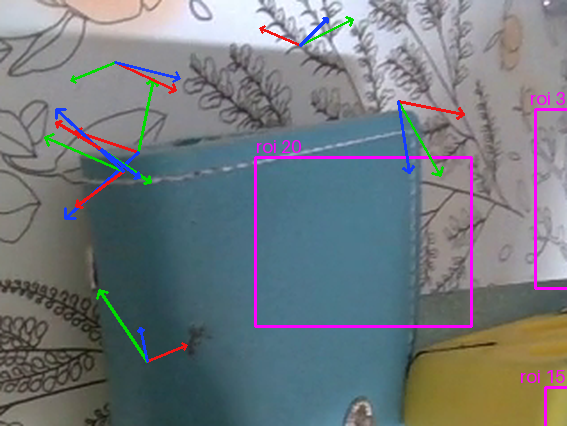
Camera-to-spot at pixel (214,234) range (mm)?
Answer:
I'd say 91 mm.
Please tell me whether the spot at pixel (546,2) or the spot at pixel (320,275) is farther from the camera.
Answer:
The spot at pixel (546,2) is farther.
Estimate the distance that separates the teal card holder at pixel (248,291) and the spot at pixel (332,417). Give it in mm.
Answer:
roughly 32 mm
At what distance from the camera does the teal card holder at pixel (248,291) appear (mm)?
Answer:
About 97 mm.
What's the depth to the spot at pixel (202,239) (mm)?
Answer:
Its depth is about 89 mm.
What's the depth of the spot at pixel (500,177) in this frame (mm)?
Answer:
Its depth is about 190 mm.
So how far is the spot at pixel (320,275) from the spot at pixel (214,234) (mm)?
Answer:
25 mm or so.
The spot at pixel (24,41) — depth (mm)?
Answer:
It's 94 mm away.
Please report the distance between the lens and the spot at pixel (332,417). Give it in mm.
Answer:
The spot at pixel (332,417) sits about 115 mm away.
